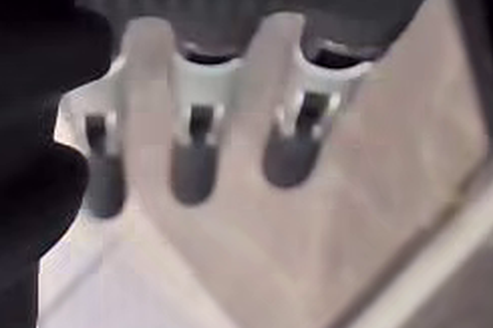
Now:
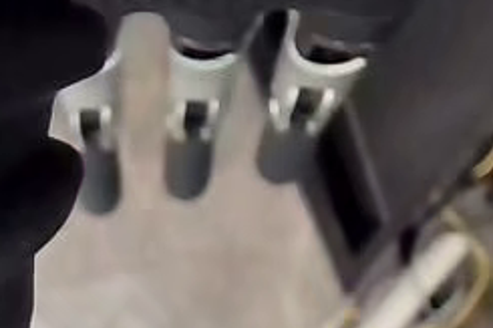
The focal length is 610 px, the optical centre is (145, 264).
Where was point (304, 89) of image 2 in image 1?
on the gripper
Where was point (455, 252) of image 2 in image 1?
out of view
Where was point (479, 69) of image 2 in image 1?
out of view
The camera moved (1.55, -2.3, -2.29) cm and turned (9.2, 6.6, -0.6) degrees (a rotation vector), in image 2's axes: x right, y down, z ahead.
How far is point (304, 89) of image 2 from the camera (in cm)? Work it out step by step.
Same point in image 1: it moves with the camera, so can't triangulate
Depth ≈ 17.0 cm
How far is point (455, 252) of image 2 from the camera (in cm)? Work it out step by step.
Same point in image 1: out of view, so can't triangulate
Depth ≈ 102.0 cm
